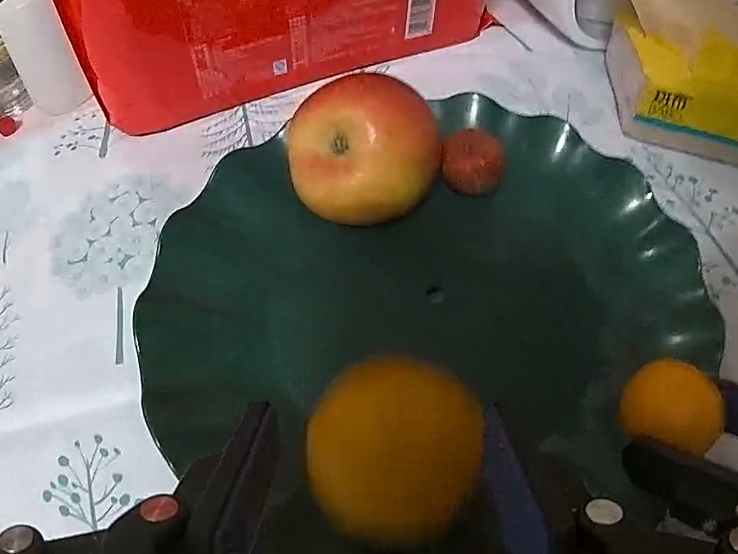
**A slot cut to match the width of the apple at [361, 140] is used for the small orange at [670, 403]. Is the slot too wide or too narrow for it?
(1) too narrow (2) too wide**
2

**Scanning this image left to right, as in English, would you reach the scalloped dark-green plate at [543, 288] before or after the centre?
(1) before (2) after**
2

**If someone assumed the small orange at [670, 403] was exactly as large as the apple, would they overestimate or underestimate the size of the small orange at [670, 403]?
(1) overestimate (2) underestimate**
1

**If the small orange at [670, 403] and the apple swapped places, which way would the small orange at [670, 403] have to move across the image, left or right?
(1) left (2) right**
1

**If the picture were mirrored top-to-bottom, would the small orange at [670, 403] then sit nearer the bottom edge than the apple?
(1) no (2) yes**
1

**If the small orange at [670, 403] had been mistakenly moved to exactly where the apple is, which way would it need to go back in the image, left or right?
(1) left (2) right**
2

